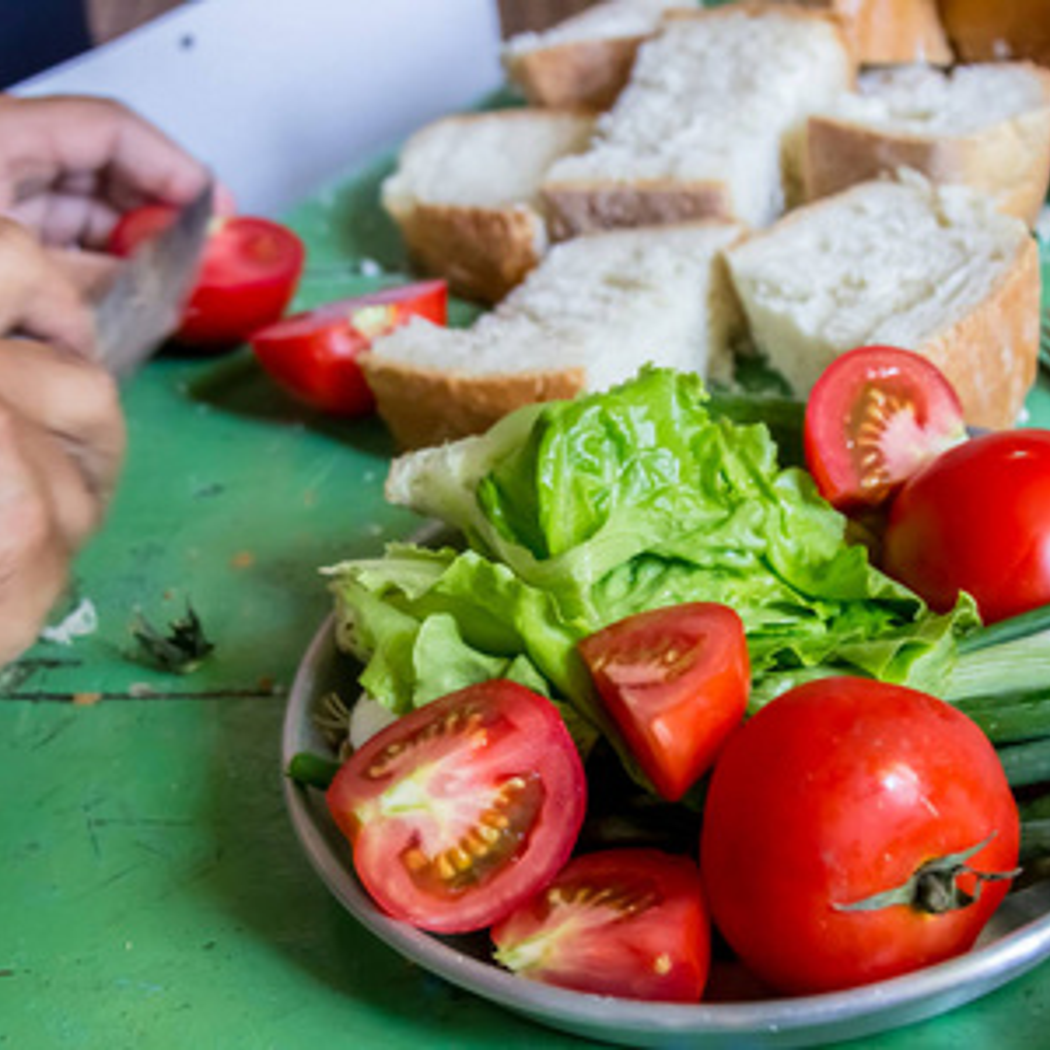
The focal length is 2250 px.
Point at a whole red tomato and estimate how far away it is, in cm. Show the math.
Location: (855, 834)
Edges: (722, 932), (985, 740)
Span in pixels = √((985 - 722)² + (932 - 740)²) = 326 px
Actual span ≈ 6.9 cm
Distance = focal length × actual span / span in pixels = 2250 × 6.9 / 326 = 47.6 cm
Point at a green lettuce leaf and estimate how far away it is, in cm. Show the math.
Location: (624, 551)
Edges: (330, 572), (967, 600)
Span in pixels = √((967 - 330)² + (600 - 572)²) = 638 px
Actual span ≈ 15.9 cm
Distance = focal length × actual span / span in pixels = 2250 × 15.9 / 638 = 56.1 cm
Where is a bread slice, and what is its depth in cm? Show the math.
Location: (561, 334)
Edges: (379, 404), (740, 232)
Span in pixels = √((740 - 379)² + (404 - 232)²) = 400 px
Actual span ≈ 13.1 cm
Distance = focal length × actual span / span in pixels = 2250 × 13.1 / 400 = 73.7 cm
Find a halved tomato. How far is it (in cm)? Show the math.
Location: (463, 806)
Edges: (369, 890), (561, 719)
Span in pixels = √((561 - 369)² + (890 - 719)²) = 257 px
Actual span ≈ 5.7 cm
Distance = focal length × actual span / span in pixels = 2250 × 5.7 / 257 = 49.9 cm
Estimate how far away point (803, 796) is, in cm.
47.9
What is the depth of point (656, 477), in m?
0.569
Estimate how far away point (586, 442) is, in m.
0.561
